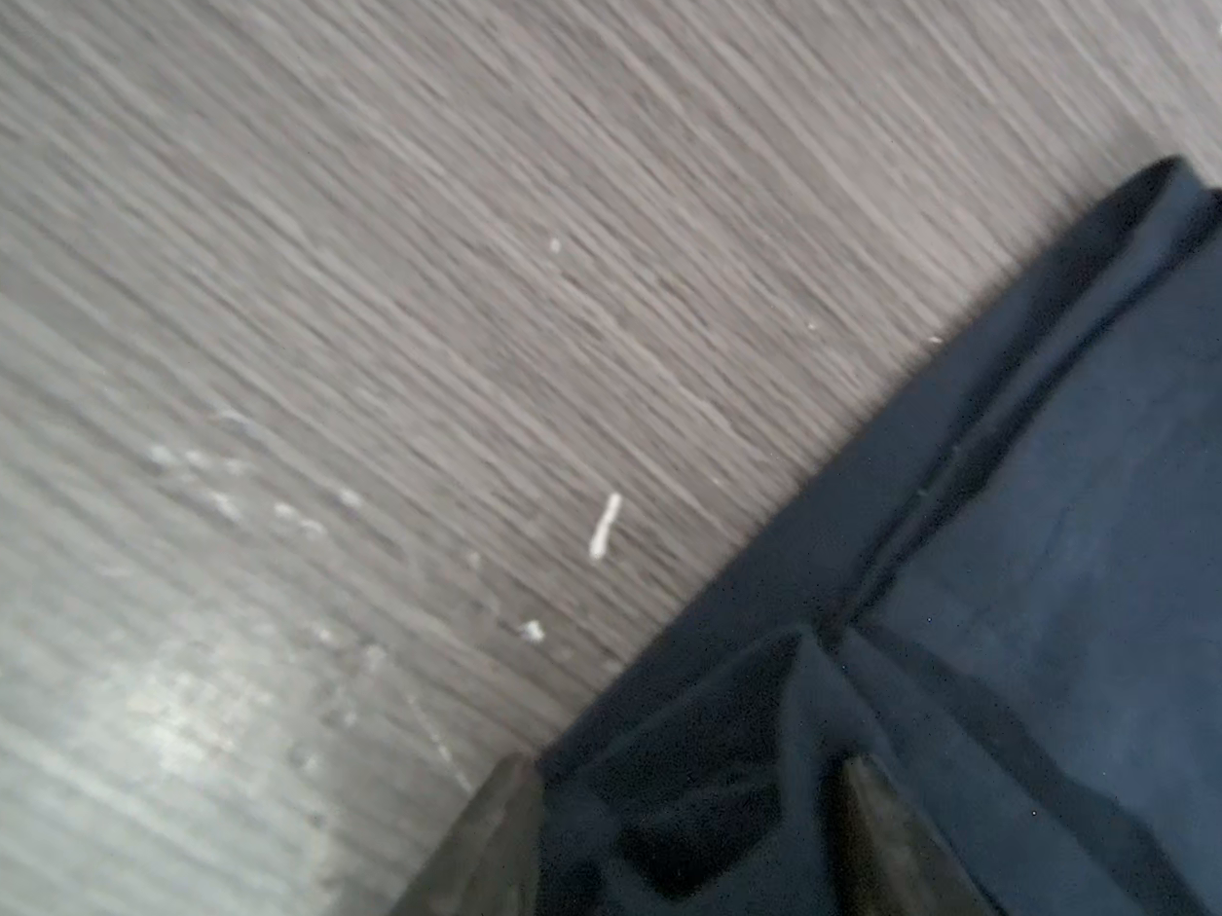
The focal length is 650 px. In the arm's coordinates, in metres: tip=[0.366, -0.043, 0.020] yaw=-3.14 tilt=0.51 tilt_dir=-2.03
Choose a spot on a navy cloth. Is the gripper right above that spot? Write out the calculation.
Navy cloth: at (1106, 597)
Where the gripper would land: (660, 806)
Offset right in the picture: about 0.076 m
Offset up in the picture: about 0.025 m
Picture right, in the arm's axes = (cos(yaw), sin(yaw)) = (cos(-3.14), sin(-3.14)) = (-1.000, -0.002)
Picture up, in the arm's axes = (-sin(yaw), cos(yaw)) = (0.002, -1.000)
Move = offset right * picture right + offset up * picture up = 0.076 * (-1.000, -0.002) + 0.025 * (0.002, -1.000) = (-0.076, -0.025) m
Target = tip + move = (0.366, -0.043) + (-0.076, -0.025) = (0.290, -0.068) m
Length of the move = sqrt((-0.076)^2 + (-0.025)^2) = 0.080 m
Lined up (within 0.02 m)? 0.080 >= 0.02, so no
